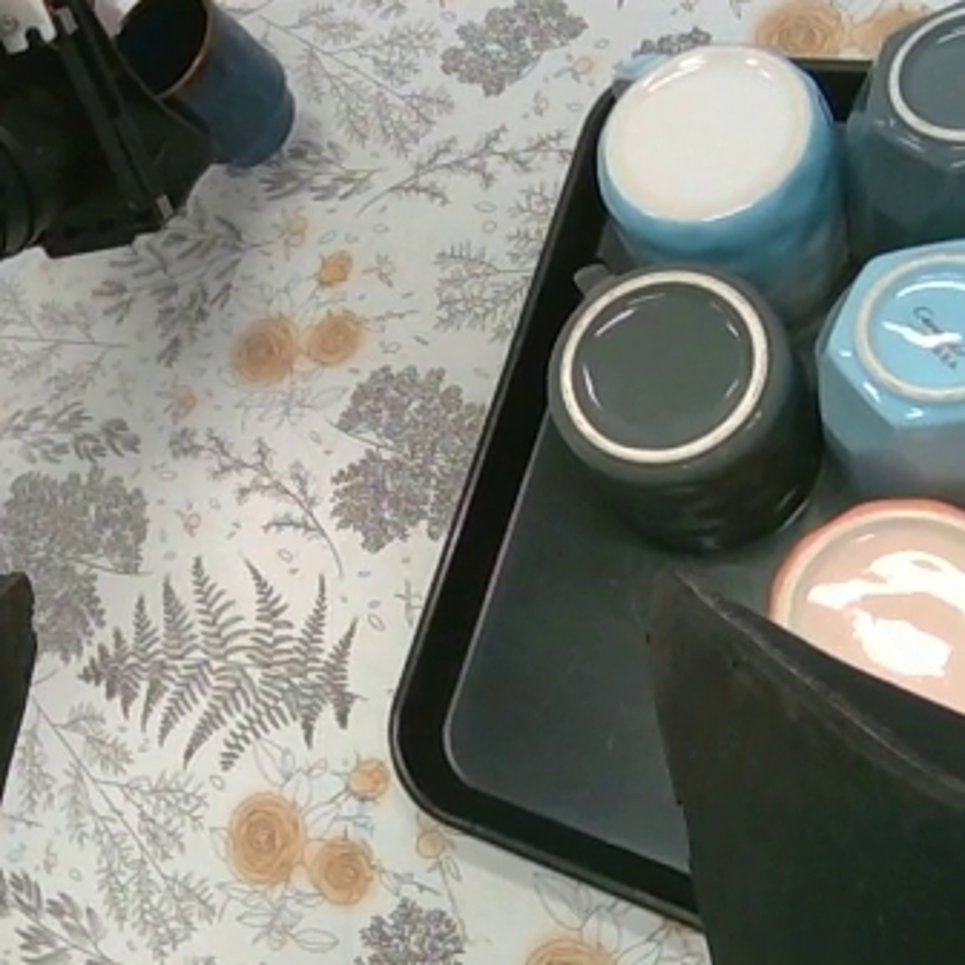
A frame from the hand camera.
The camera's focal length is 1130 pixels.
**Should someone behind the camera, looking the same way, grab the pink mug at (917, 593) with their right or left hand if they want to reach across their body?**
Left.

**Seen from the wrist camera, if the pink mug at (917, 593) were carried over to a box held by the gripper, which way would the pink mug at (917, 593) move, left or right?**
Left.

